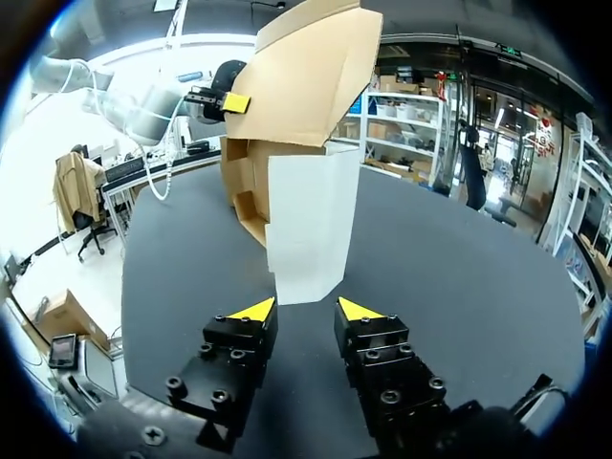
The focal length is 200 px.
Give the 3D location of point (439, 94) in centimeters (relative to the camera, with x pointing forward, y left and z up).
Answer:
(157.5, -153.7, 159.0)

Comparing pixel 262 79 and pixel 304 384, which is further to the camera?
pixel 262 79

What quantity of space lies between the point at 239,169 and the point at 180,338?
0.889 ft

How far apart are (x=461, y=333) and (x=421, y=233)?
0.617ft

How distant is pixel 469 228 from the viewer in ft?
1.03

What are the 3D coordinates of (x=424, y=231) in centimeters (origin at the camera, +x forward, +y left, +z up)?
(29.9, -19.5, -0.3)

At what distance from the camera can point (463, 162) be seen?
0.97 m

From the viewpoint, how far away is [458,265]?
222 millimetres

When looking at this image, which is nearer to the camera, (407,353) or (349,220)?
(407,353)

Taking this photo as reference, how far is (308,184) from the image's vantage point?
12.8cm

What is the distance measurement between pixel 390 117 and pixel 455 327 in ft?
9.34

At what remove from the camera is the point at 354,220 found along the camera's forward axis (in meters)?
0.33

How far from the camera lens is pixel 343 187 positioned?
147mm

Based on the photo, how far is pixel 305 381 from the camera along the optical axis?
4.54 inches

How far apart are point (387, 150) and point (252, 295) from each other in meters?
3.06

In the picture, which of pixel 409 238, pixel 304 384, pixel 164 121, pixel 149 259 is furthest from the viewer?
pixel 164 121

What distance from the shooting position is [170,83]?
27.1 centimetres

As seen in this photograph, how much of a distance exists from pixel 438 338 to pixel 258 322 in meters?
0.16

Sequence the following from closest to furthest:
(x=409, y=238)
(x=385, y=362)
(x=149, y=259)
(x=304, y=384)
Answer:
(x=385, y=362) < (x=304, y=384) < (x=149, y=259) < (x=409, y=238)

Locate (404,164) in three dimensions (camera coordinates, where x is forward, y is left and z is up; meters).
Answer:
(2.549, -1.372, 0.930)

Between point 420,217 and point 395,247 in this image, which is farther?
point 420,217

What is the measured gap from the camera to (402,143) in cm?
232.6
